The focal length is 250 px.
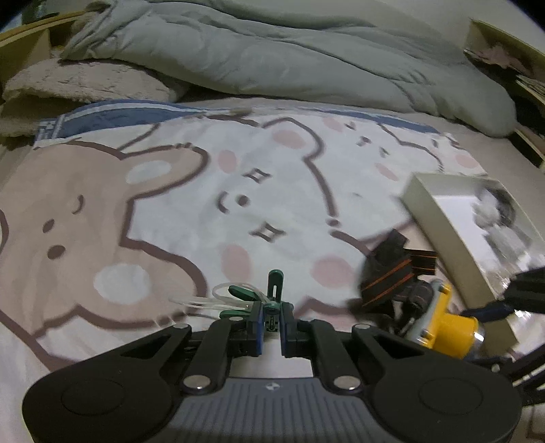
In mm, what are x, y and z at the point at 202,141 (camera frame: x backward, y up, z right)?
(-359, 167, -108)

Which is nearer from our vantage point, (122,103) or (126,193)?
(126,193)

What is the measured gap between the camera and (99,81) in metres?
0.325

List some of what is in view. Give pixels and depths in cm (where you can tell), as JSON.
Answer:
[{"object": "fluffy pillow", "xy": [78, 85]}, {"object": "grey duvet", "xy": [272, 57], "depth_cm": 49.2}, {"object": "open white box", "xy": [442, 222], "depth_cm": 27.3}, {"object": "small green plastic clip", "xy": [274, 286]}]

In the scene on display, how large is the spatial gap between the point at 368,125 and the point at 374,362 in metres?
0.497

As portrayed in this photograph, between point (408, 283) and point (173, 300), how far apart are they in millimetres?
209

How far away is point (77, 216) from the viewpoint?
0.818 ft

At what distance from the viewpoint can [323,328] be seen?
0.103 m

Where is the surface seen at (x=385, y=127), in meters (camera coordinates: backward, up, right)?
(-0.456, 0.256, 0.238)

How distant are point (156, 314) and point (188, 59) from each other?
508 millimetres

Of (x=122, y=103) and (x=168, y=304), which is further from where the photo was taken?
(x=122, y=103)

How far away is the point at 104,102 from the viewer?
0.343 m

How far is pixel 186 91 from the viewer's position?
518 mm

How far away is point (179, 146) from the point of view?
347 millimetres

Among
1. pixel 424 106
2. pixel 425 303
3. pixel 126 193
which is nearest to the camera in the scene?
pixel 425 303

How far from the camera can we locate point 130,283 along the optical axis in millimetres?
219

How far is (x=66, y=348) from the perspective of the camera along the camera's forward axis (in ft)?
0.507

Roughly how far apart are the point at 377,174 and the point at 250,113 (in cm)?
23.6
